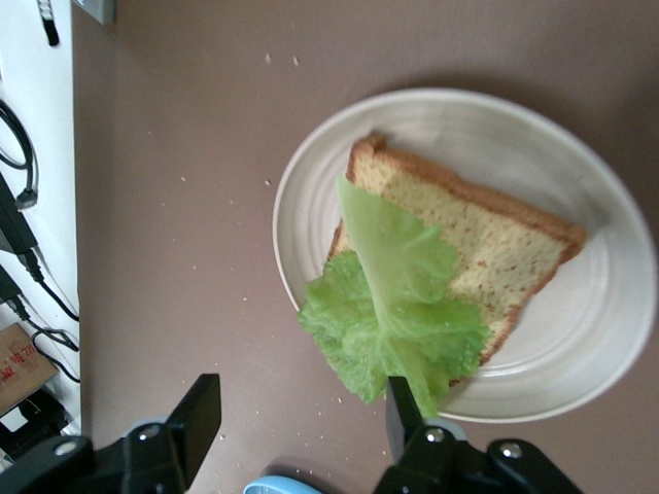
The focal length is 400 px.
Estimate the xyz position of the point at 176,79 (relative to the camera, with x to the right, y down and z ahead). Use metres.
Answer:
(-0.106, -0.116, 0.271)

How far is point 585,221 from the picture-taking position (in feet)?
0.565

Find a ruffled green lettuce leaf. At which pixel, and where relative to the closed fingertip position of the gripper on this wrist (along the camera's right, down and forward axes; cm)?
(395, 308), offset (4.4, -2.9, 4.2)

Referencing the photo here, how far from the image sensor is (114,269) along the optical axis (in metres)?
0.451

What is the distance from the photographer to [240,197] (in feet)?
0.961

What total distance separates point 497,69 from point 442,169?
1.94 inches

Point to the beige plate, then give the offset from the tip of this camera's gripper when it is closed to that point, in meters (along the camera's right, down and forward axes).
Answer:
(577, 349), offset (0.138, -0.008, 0.041)

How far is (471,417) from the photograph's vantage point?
0.242m

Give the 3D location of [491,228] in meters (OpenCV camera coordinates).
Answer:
(0.074, -0.009, 0.185)

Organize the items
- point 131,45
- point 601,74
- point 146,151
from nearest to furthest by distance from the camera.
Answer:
point 601,74
point 131,45
point 146,151

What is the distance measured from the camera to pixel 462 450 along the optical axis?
0.110m

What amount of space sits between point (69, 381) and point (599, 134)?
955 millimetres

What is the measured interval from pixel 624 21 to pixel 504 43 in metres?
0.041

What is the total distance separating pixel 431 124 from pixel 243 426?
0.423 meters

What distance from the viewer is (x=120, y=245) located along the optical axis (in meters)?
0.418

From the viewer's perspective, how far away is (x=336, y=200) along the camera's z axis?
0.791ft

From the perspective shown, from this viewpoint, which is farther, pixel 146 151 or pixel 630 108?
pixel 146 151

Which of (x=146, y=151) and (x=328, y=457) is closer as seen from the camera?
(x=146, y=151)

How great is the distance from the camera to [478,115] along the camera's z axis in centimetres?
16.9
